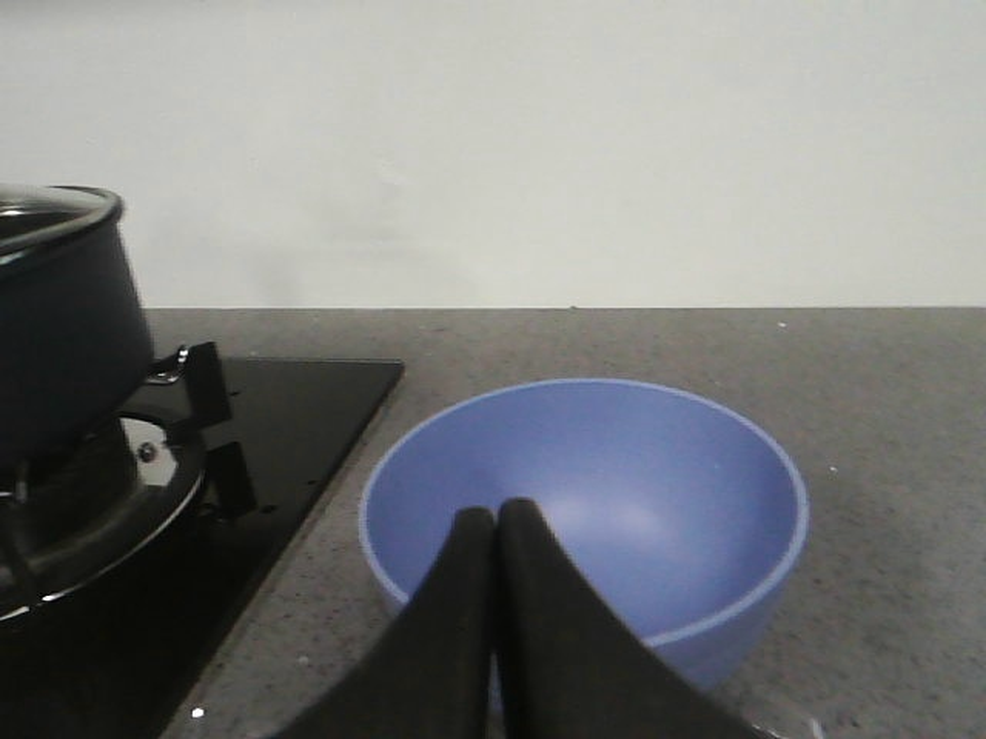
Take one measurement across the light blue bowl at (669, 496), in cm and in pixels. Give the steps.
Physical size ≈ 14.6 cm
Edges: (383, 460), (792, 565)
Apparent size = √((792 − 383)² + (565 − 460)²) = 422 px
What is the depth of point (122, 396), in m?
0.338
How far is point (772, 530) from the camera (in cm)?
25.1
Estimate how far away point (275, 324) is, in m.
0.600
